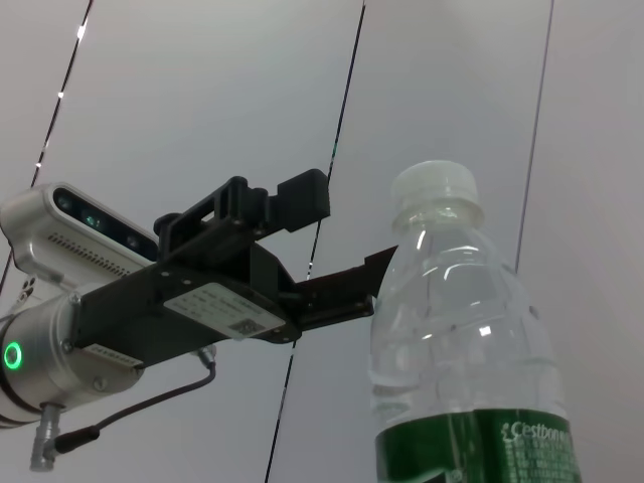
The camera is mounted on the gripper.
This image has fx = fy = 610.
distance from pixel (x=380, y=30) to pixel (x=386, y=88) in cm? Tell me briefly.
About 11.8 centimetres, straight-line.
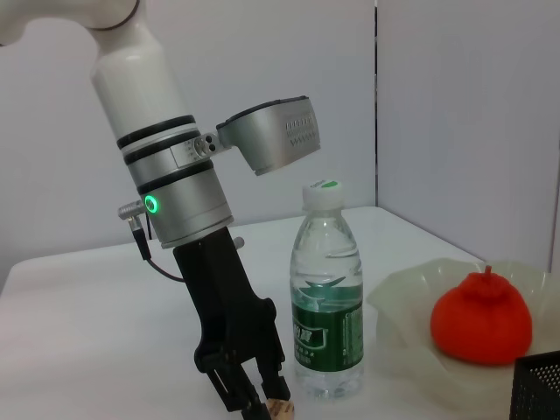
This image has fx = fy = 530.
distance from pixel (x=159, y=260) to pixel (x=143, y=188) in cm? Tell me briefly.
About 42.5 centimetres, straight-line.
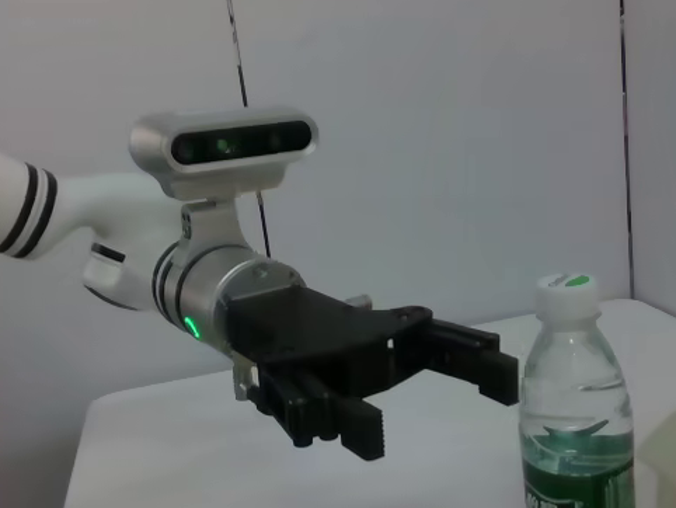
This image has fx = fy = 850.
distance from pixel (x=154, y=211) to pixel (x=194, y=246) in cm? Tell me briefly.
About 7.2 centimetres, straight-line.
